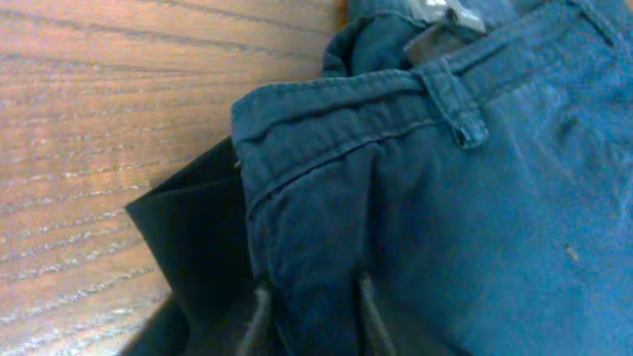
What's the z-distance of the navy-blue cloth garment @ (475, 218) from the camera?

11.6 cm.

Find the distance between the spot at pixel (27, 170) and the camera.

10.5 cm.

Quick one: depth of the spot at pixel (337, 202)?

9.6 cm.

